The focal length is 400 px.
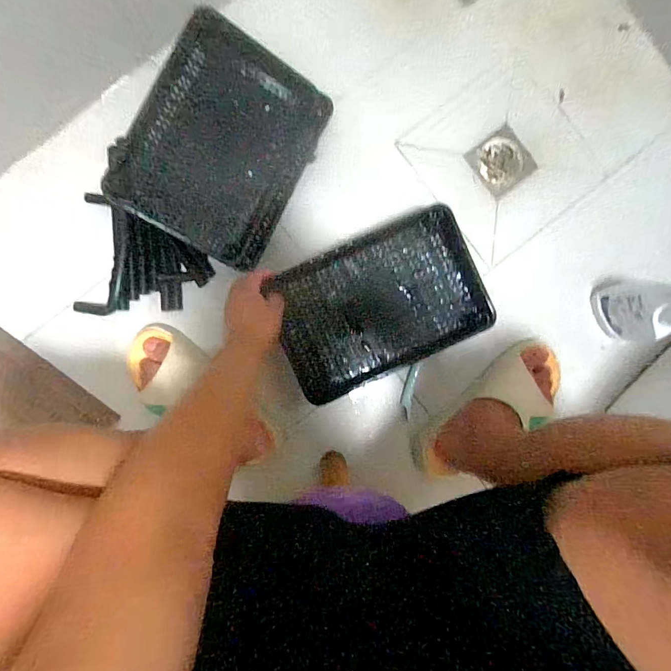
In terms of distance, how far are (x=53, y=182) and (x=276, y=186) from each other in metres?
0.398

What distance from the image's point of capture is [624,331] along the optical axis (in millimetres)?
675

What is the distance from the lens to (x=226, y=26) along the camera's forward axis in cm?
60.1

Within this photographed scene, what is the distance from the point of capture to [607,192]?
73.3 cm

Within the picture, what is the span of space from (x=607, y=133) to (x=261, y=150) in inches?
24.15

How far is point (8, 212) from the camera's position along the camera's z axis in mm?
691

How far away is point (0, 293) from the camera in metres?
0.751

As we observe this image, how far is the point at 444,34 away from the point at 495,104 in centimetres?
14.9

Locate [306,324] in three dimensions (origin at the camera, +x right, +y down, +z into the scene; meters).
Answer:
(-0.047, -0.017, 0.662)

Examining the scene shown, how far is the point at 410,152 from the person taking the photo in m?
0.735

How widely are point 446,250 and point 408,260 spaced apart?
0.066 m

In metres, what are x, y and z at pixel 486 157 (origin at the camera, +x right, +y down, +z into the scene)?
(0.271, -0.320, 0.720)

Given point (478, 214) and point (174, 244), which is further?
point (478, 214)

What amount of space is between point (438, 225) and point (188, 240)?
0.400m

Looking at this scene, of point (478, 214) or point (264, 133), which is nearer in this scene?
point (264, 133)

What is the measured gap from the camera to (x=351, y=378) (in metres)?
0.669

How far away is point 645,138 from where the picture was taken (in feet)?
2.402

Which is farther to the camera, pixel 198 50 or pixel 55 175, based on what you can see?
pixel 55 175

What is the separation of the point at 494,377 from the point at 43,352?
0.775 meters

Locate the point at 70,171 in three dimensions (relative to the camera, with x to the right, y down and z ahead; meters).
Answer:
(-0.463, -0.286, 0.702)

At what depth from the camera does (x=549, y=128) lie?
72.8 centimetres
